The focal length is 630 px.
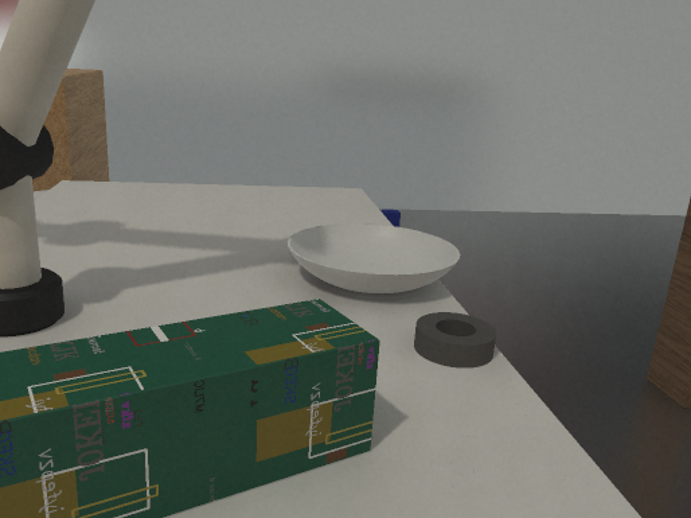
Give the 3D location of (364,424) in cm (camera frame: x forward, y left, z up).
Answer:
(35.7, -1.1, -9.4)

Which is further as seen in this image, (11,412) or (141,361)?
(141,361)

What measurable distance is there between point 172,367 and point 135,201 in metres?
0.667

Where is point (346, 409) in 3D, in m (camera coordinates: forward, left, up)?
(0.346, 0.000, -0.083)

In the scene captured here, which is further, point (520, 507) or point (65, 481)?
point (520, 507)

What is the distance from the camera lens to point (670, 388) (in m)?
2.343

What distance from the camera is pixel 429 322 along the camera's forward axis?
0.506 m

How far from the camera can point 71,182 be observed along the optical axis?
1.005 m

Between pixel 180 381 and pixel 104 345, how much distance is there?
57 mm

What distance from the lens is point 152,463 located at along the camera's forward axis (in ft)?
0.951

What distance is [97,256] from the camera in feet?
2.187

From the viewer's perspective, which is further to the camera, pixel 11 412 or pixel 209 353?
pixel 209 353

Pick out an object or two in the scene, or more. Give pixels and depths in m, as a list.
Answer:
- bowl (373,256): 0.701 m
- box (129,428): 0.278 m

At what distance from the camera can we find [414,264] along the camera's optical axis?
67.9 cm

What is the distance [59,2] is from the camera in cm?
40.9

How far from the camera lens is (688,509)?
5.741ft

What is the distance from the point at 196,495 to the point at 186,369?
66mm

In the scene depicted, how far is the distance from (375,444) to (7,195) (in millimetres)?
320
